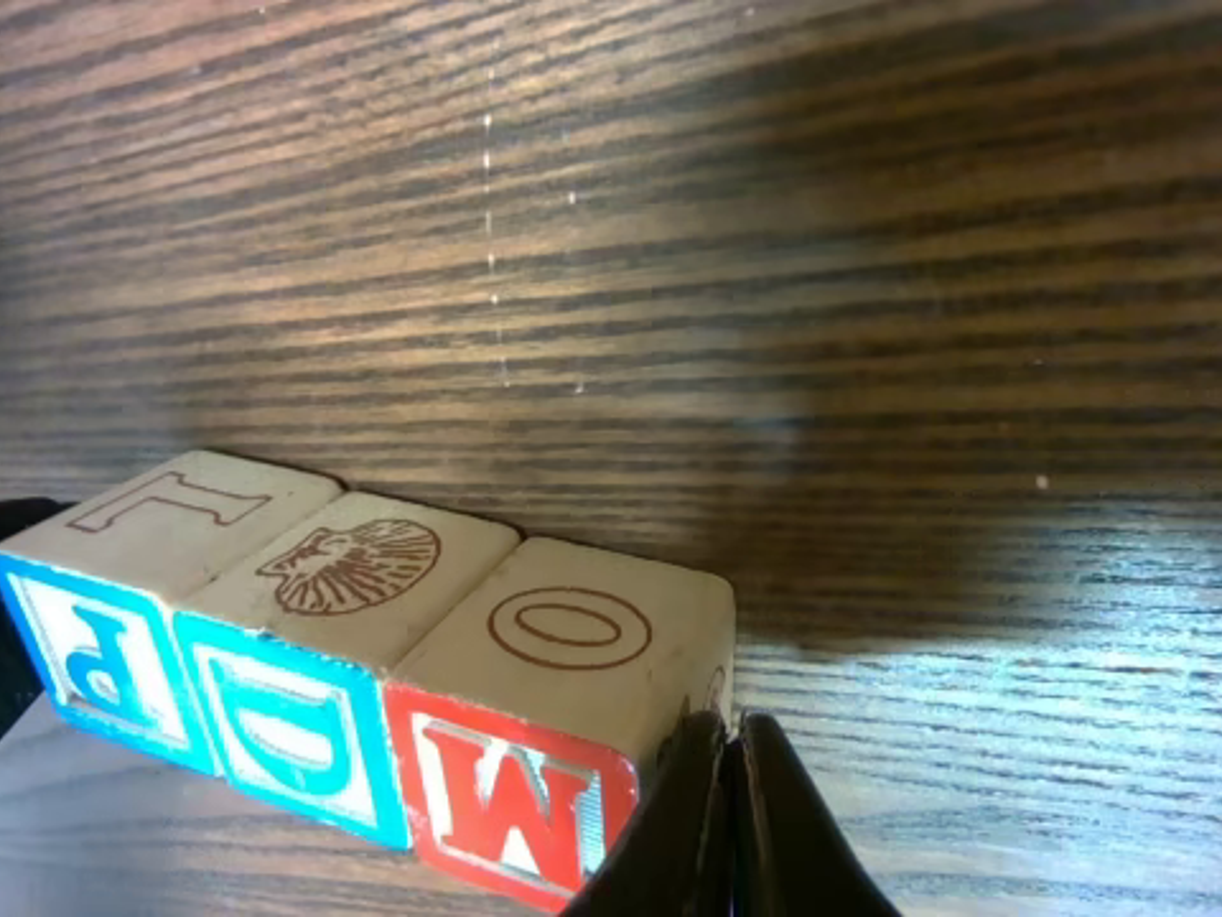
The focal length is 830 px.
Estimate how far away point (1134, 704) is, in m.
0.092
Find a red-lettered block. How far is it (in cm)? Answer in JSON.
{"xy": [520, 790], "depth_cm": 8.6}
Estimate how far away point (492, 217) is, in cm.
9.4
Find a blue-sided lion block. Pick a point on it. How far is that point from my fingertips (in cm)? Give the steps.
Where the fingertips would meet: pixel (723, 758), depth: about 9.5 cm
Blue-sided lion block: pixel (103, 569), depth: about 9.9 cm
Forward = object depth - fingertip depth = 9.9 - 9.5 = 0.4 cm
Right of the fingertips: about -7.5 cm
Down from the fingertips: about -2.1 cm
Distance = sqrt(forward^2 + right^2 + down^2) = sqrt(0.4^2 + (-7.5)^2 + (-2.1)^2) = 7.8 cm
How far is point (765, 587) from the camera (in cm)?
10.3
